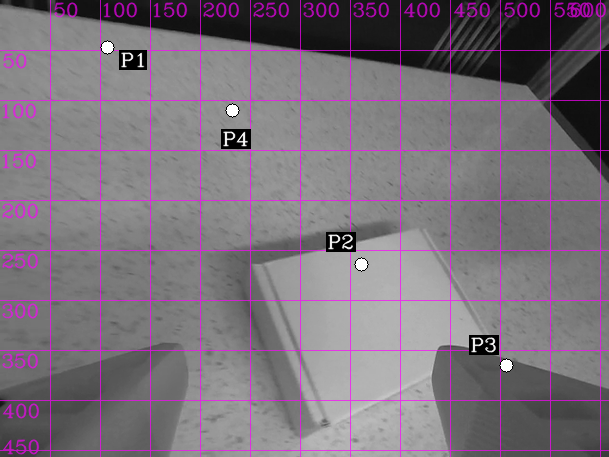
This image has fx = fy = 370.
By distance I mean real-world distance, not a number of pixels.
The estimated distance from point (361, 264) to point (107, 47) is 0.320 m.
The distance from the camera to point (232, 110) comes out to 0.368 m.
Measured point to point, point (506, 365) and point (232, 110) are 0.345 m apart.
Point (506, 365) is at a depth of 0.077 m.
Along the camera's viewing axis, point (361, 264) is 0.263 m out.
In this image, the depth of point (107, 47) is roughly 0.356 m.
